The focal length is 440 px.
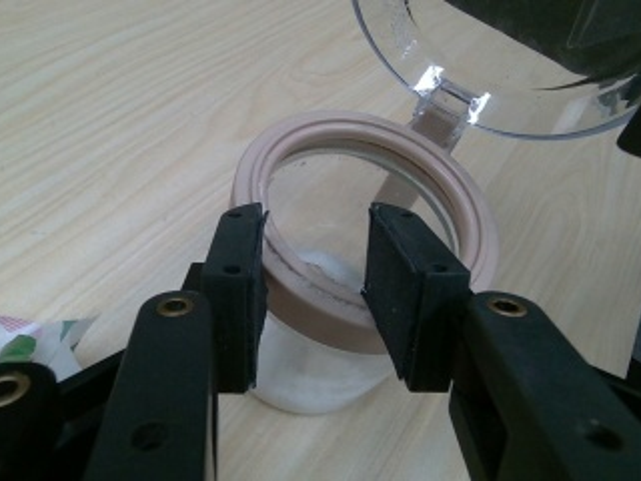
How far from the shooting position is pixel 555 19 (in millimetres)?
128

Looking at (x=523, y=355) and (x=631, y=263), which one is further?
(x=631, y=263)

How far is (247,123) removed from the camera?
0.270 meters

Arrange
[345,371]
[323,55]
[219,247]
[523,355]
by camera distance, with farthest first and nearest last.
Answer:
[323,55] > [345,371] > [219,247] > [523,355]

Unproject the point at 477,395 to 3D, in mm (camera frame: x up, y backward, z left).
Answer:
(-25, -72, -25)

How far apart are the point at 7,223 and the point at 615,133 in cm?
42.9

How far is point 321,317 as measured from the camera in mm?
99

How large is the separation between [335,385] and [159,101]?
0.208 metres

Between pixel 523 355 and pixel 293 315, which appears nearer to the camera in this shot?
pixel 523 355

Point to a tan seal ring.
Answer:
[463,201]

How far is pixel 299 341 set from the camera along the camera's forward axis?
0.373 feet

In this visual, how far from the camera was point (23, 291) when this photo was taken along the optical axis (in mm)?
177

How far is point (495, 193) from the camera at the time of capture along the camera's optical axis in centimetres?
28.9

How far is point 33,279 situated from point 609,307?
0.300 meters

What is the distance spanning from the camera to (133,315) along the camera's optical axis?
184 mm

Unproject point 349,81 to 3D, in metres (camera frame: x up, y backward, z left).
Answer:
(0.116, -0.321, -0.021)

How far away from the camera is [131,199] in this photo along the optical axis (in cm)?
21.7

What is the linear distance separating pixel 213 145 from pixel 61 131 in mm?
84
